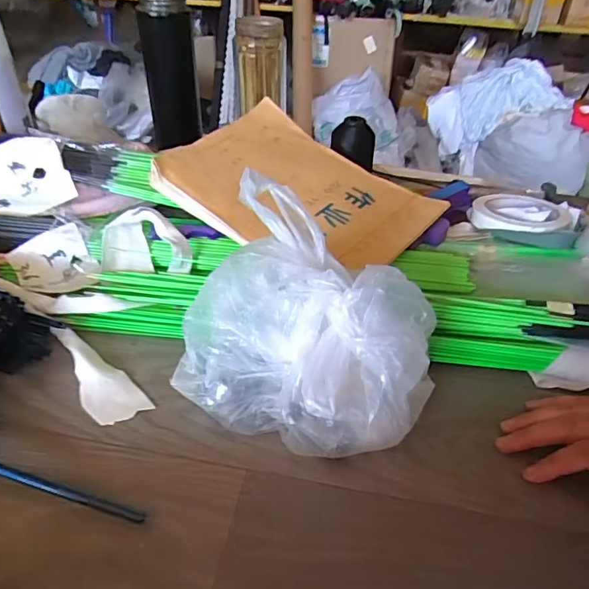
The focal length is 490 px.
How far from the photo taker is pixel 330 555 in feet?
0.931

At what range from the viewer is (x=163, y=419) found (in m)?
0.357

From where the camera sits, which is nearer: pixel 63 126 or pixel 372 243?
pixel 372 243

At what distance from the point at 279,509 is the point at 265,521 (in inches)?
0.48

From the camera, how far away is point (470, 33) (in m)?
2.219

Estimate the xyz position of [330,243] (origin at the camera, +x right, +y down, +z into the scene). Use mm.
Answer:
(34, -48, 461)

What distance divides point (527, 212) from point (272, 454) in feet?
1.298

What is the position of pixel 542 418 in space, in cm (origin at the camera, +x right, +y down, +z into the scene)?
(17.9, 9.0, 34.3)

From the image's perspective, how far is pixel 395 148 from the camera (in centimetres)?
217.9

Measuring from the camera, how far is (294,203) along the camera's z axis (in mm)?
358

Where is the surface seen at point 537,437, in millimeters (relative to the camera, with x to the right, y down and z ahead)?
(170, 100, 332)

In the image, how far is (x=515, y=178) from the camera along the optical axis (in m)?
1.909

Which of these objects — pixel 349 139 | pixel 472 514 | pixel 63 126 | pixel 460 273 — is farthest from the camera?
pixel 63 126

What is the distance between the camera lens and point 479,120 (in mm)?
1982

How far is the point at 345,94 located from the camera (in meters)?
2.180

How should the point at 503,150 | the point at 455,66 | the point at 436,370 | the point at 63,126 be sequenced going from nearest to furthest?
the point at 436,370
the point at 63,126
the point at 503,150
the point at 455,66

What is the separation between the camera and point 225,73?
93.77 inches

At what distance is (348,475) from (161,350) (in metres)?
0.188

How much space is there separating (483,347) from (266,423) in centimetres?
19.1

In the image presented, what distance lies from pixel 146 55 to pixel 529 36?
2.112 metres

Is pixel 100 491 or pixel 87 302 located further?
pixel 87 302

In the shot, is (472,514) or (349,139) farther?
(349,139)

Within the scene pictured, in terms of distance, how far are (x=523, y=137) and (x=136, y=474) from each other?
199.8 cm
